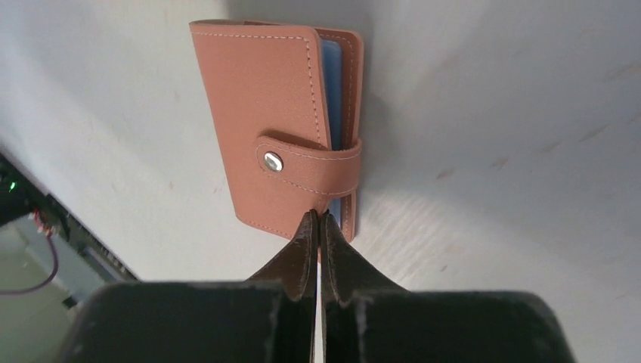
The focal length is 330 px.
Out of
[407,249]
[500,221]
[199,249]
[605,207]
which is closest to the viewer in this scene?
[605,207]

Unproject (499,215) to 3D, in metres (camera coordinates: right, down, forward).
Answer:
(0.067, 0.013, 0.124)

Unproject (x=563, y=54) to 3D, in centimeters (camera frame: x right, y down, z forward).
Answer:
(6.8, -3.6, 9.1)

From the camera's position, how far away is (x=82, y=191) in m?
0.389

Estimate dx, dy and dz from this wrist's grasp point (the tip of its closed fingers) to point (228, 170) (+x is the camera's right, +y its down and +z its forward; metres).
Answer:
(-0.047, -0.022, 0.016)

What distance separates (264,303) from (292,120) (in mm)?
98

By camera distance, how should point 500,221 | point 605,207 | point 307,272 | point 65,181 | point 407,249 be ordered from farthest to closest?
point 65,181 → point 407,249 → point 500,221 → point 605,207 → point 307,272

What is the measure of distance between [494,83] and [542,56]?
0.014m

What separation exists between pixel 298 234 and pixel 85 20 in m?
0.217

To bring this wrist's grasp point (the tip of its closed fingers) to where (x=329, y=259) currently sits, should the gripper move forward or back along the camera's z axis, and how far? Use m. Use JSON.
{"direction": "back", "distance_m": 0.058}

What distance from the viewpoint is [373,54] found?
0.121 meters

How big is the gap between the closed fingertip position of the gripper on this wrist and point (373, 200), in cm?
2.7

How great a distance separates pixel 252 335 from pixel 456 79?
0.107 m

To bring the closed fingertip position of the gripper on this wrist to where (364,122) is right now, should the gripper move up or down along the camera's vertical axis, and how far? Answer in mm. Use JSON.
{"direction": "up", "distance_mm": 41}

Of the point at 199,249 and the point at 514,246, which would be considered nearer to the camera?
the point at 514,246

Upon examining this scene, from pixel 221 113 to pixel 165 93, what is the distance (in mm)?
81

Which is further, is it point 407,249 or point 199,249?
point 199,249

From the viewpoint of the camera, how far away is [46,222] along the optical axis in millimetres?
527

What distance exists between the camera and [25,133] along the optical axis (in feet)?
1.327

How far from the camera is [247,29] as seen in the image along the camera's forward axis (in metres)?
0.114

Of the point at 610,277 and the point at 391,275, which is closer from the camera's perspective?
the point at 610,277

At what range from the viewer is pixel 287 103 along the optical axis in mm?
121

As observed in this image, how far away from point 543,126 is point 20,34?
38.7 centimetres

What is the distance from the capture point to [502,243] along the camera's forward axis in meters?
0.129

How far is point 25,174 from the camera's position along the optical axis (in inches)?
19.80

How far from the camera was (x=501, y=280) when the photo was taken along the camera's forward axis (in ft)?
0.448

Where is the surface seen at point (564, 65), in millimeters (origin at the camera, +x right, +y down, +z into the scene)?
(69, -33, 92)
